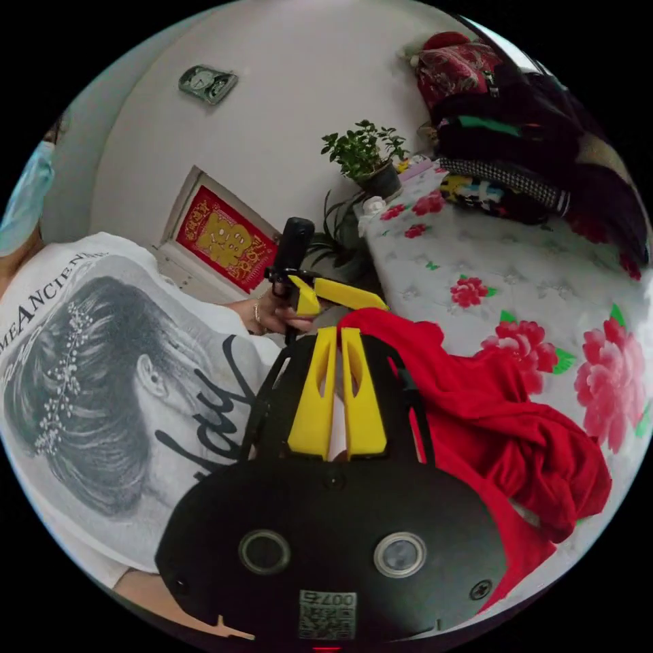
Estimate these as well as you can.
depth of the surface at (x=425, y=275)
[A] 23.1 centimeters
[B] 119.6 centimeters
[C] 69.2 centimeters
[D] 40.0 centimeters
D
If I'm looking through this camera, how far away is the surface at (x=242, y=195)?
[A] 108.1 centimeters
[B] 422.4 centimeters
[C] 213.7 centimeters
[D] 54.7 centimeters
A
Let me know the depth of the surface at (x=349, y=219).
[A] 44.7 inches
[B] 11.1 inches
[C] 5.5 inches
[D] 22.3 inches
A
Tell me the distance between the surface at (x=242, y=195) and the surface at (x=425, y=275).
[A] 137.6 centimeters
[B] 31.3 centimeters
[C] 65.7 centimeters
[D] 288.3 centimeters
A
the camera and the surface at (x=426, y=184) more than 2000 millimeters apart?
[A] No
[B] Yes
A
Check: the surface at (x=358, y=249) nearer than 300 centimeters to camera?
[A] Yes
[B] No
A
